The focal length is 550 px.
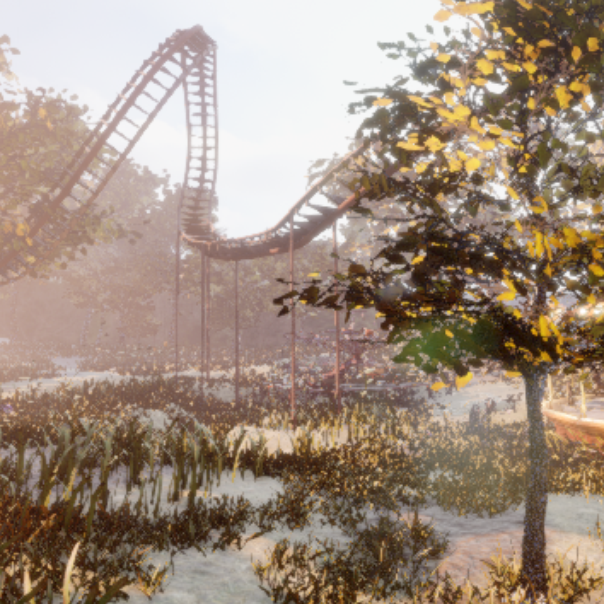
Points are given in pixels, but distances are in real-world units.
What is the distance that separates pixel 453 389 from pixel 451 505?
2774cm

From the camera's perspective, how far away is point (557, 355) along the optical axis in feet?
14.0

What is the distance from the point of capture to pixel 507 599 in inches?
238

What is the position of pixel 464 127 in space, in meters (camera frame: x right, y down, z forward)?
(1.82, -1.94, 5.71)

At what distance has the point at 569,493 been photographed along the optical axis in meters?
10.4

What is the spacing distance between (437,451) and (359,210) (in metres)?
13.2

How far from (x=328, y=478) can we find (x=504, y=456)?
10.6 m

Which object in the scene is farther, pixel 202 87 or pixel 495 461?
pixel 202 87

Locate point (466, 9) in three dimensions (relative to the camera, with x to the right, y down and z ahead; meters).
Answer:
(1.75, -3.10, 5.35)

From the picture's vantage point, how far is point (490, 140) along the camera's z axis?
18.7 feet

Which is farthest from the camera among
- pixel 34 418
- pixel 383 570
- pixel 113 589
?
pixel 34 418

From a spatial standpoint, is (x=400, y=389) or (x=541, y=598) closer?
(x=541, y=598)

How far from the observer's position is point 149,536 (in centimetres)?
813

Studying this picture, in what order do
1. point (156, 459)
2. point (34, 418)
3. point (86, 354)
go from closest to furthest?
point (156, 459), point (34, 418), point (86, 354)

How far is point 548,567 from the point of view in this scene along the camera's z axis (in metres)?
7.04

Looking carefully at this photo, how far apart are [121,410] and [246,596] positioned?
21.4 meters

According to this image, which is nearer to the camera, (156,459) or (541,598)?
(541,598)

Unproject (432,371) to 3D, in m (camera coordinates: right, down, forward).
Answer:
(1.25, 0.63, 5.07)

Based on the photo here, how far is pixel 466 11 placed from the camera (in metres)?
5.26

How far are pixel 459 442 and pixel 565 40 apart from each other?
17818 mm

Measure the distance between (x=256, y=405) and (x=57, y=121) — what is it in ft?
77.9

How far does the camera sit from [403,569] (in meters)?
7.63

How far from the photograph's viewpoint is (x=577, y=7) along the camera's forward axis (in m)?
4.37
